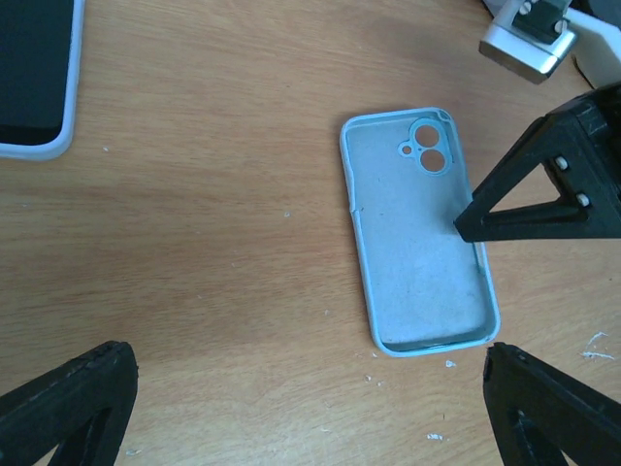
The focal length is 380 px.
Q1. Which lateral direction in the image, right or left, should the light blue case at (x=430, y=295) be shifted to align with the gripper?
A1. left

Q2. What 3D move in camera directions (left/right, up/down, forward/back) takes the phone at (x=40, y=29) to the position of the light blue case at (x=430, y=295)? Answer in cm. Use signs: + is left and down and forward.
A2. (-20.1, +13.4, +6.9)

